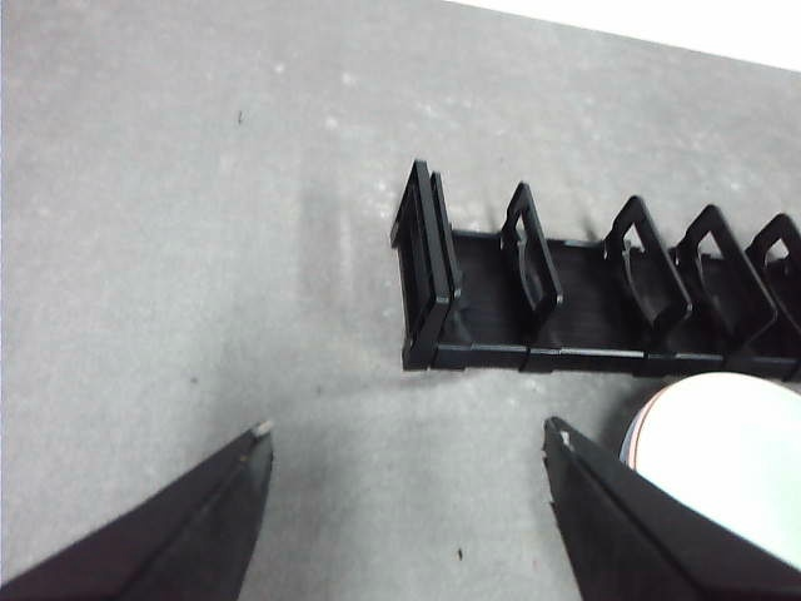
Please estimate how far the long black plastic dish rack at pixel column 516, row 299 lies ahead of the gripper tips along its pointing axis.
28.6 centimeters
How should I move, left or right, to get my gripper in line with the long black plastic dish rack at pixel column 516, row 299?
right
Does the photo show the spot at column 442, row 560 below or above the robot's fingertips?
below
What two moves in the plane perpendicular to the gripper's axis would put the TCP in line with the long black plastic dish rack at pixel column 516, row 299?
right: 7.7 centimeters / down: 7.4 centimeters
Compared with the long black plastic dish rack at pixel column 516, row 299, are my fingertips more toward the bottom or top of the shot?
bottom
